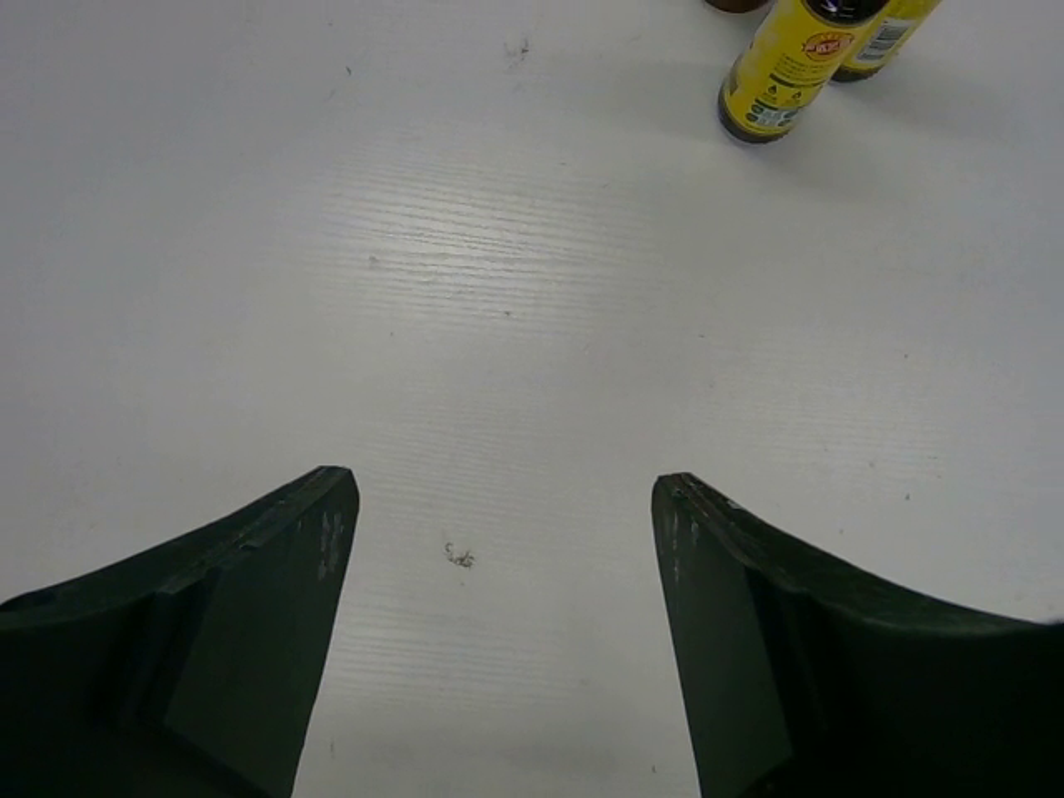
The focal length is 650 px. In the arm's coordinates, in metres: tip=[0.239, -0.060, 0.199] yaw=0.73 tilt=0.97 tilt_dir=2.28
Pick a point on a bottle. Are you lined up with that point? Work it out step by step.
Bottle: pixel (800, 45)
Spot straight below the gripper: (502, 473)
Error right in the picture ≈ 0.122 m
Error up in the picture ≈ 0.178 m
Picture right, in the arm's axes = (cos(yaw), sin(yaw)) = (cos(0.73), sin(0.73)) = (0.745, 0.667)
Picture up, in the arm's axes = (-sin(yaw), cos(yaw)) = (-0.667, 0.745)
Move = error right × picture right + error up × picture up = 0.122 × (0.745, 0.667) + 0.178 × (-0.667, 0.745) = (-0.028, 0.214) m
New position = tip + move = (0.239, -0.060) + (-0.028, 0.214) = (0.211, 0.154) m
Distance to move = √((-0.028)² + 0.214²) = 0.216 m
Lined up (within 0.02 m)? 0.216 ≥ 0.02, so no
